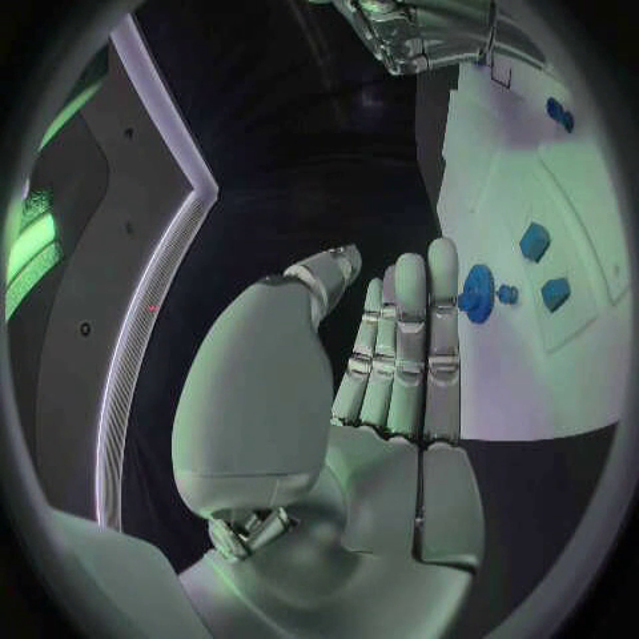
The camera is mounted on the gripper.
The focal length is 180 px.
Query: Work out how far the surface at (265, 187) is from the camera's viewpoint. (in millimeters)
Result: 1009
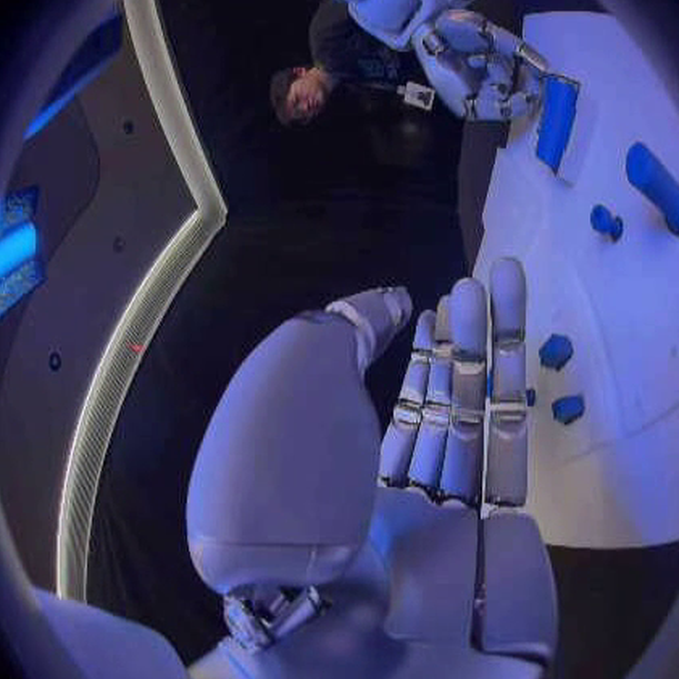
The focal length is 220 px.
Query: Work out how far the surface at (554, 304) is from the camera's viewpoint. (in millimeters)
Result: 121
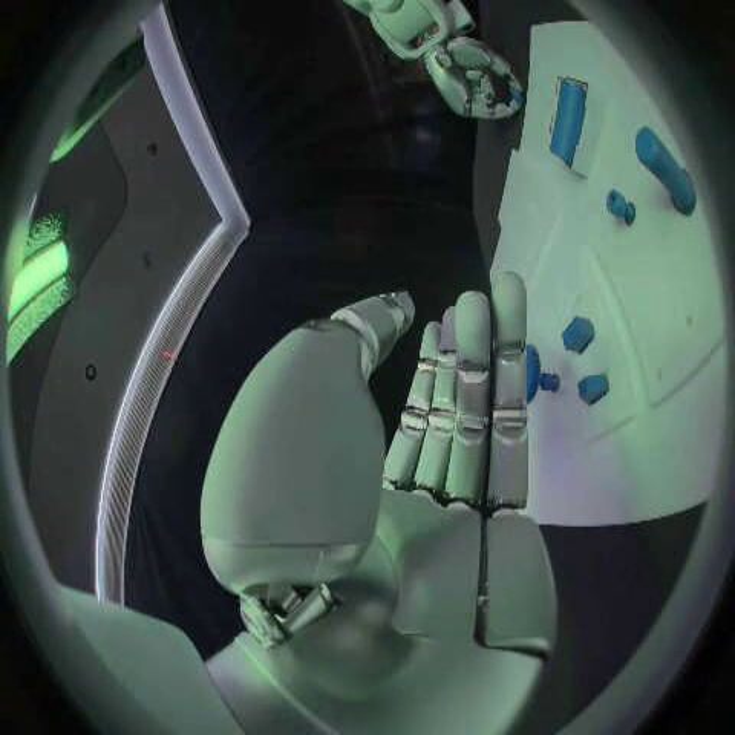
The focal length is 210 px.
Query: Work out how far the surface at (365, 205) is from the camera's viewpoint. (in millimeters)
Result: 957
